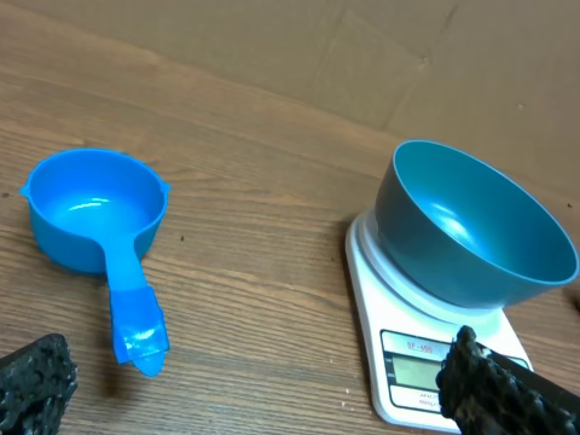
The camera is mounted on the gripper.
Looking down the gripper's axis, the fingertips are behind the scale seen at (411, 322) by 17 centimeters.
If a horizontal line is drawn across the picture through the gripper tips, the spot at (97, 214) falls above it.
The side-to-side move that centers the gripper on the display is 11 centimeters to the right.
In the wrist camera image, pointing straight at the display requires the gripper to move down.
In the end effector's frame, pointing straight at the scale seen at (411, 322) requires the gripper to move down.
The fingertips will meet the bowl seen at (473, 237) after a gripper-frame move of 21 centimeters to the right, 12 centimeters down and 28 centimeters forward.
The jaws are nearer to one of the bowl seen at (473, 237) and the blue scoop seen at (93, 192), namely the blue scoop.
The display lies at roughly 28 centimeters from the camera.
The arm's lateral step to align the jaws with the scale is 12 centimeters to the right.
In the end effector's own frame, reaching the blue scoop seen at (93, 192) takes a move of 13 centimeters to the left, 4 centimeters down and 21 centimeters forward.
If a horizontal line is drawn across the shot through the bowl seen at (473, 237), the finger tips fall below it.
